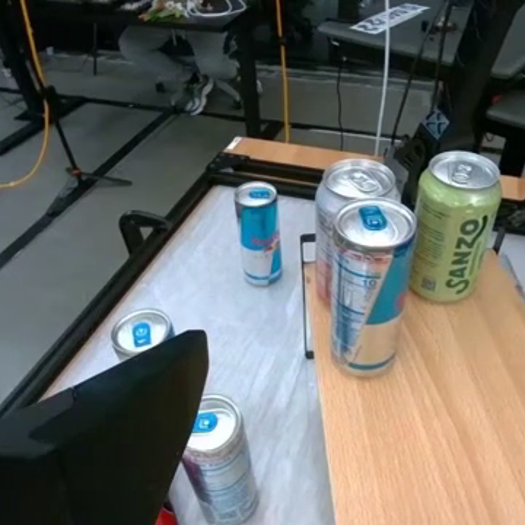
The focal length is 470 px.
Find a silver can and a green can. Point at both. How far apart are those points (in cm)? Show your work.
Silver can: at (218, 464), depth ≈ 34.8 cm
Green can: at (461, 184), depth ≈ 35.5 cm
Difference across the image ≈ 27.7 cm
Depth difference = 35.5 - 34.8 = 0.7 cm
Distance = sqrt(difference across the image^2 + depth difference^2) = sqrt(27.7^2 + 0.7^2) = 27.7 cm
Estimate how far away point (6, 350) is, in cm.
159.3
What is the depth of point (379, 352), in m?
0.353
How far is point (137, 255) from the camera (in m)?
0.673
